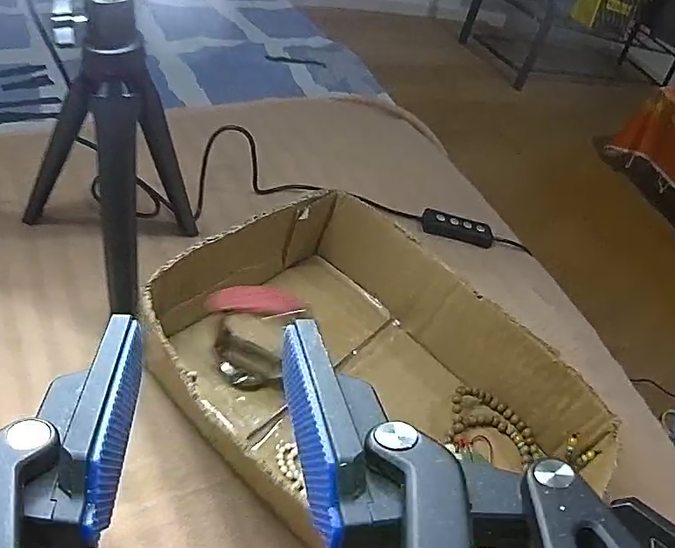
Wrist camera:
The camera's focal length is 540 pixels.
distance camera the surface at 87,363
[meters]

Along the camera's viewing axis, the surface at 87,363 is 0.287 m out.

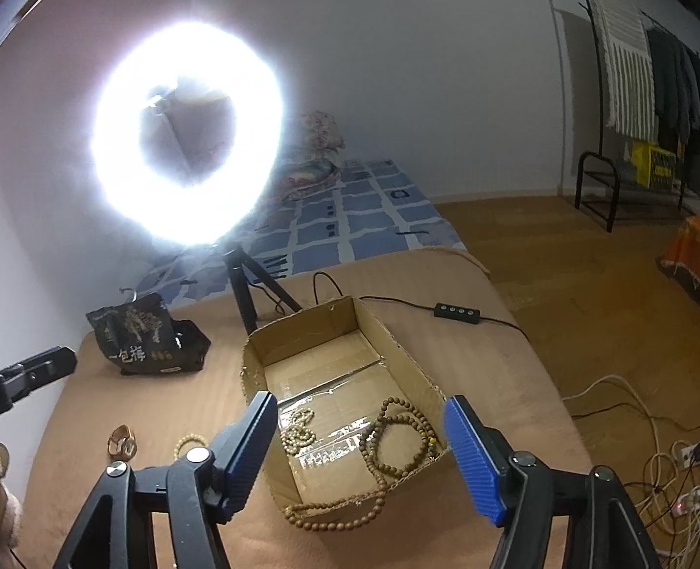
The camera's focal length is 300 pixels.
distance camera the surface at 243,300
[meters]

Along the camera's viewing axis, the surface at 243,300 is 0.405 m out.

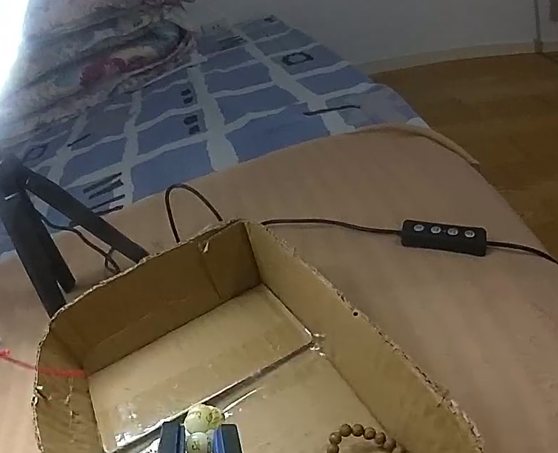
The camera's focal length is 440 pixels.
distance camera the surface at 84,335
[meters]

Along the camera's viewing axis, the surface at 84,335 is 0.283 m out.

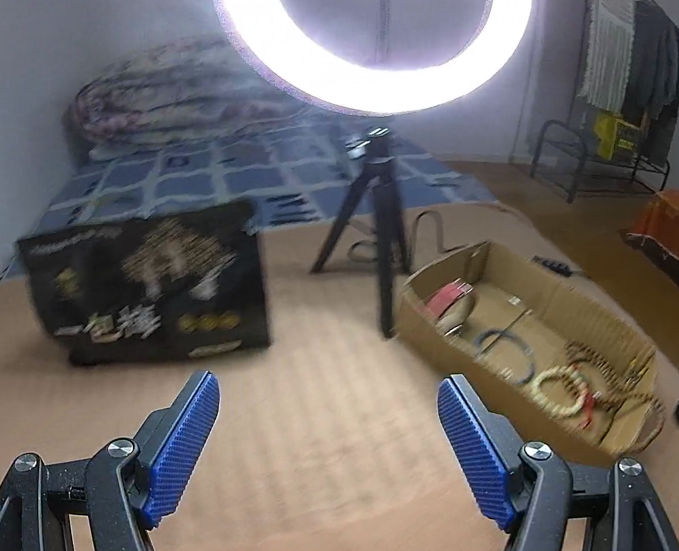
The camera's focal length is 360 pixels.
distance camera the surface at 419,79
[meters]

Along the camera's viewing axis, the surface at 419,79 is 0.266 m out.

